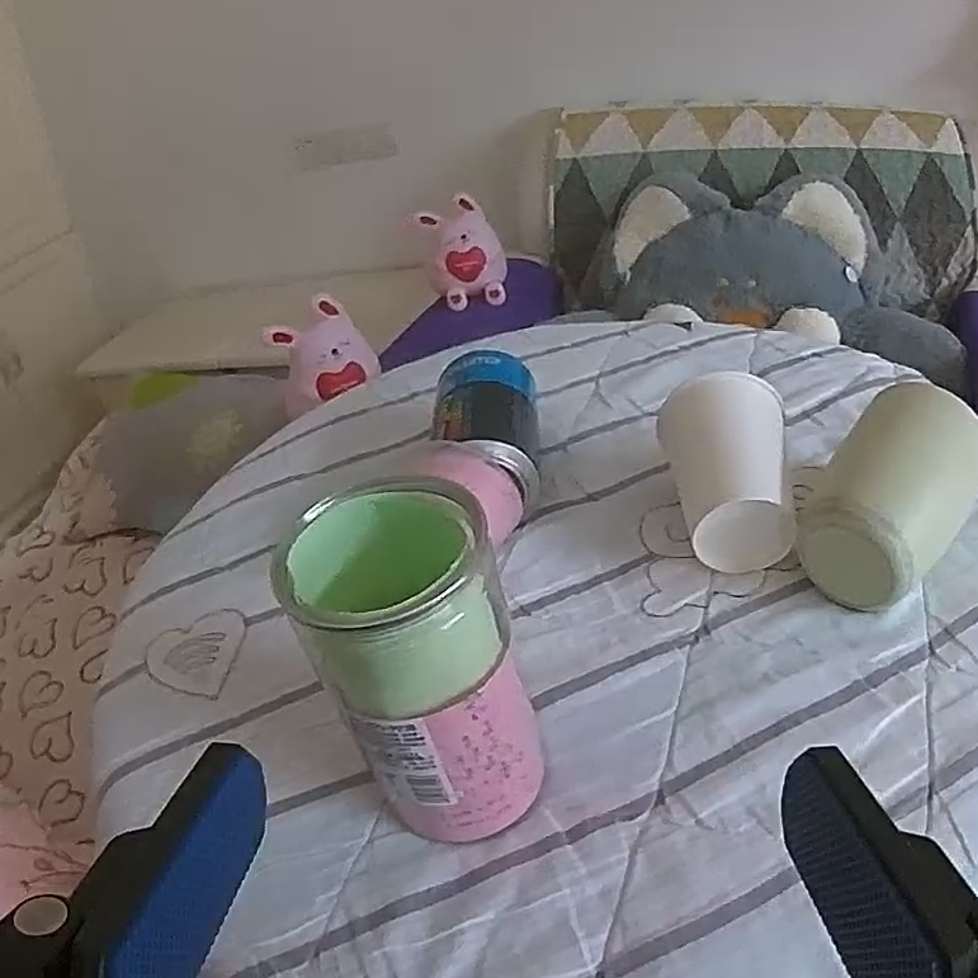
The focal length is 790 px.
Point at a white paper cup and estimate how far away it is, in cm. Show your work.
Pixel: (721, 424)
Edges: (705, 374), (765, 566)
Apparent size = √((765 - 705)² + (566 - 374)²) = 201 px
Physical size ≈ 10.3 cm
Distance = focal length · physical size / apparent size = 790 · 10.3 / 201 = 40.5 cm
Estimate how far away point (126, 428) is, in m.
1.335
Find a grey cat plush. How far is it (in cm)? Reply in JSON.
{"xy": [798, 258], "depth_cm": 94.9}
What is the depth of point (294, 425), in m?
0.589
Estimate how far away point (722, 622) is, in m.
0.358
